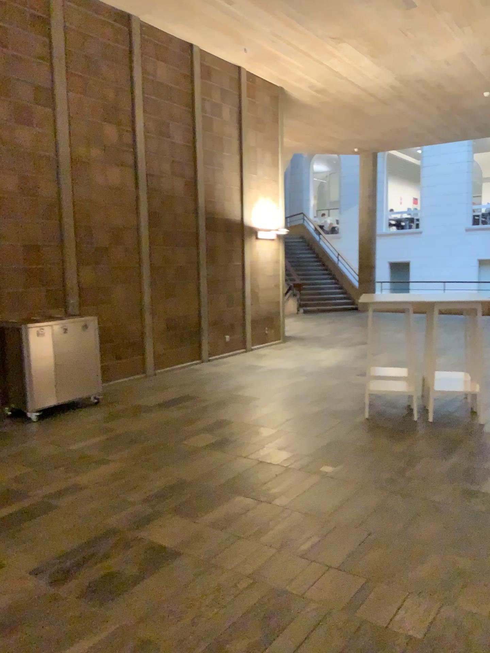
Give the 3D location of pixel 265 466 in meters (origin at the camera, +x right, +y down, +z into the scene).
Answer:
(0.15, 1.08, 4.15)

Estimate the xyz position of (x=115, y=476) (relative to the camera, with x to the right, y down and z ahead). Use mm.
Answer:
(-963, 1120, 4012)

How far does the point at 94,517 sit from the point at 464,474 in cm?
256

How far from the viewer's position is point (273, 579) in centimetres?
270

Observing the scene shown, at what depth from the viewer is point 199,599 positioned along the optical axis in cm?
255

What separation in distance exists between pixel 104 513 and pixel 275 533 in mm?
1102

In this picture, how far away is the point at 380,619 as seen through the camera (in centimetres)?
238

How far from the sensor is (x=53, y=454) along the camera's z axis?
450 centimetres

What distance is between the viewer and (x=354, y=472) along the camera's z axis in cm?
400

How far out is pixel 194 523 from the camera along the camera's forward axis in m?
3.29

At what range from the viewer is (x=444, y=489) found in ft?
12.0

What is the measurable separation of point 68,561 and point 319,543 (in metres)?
1.35

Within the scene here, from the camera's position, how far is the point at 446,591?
256 cm

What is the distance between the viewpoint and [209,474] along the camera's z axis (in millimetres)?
4027

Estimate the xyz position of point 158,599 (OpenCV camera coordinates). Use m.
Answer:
(-0.41, 1.29, 2.55)
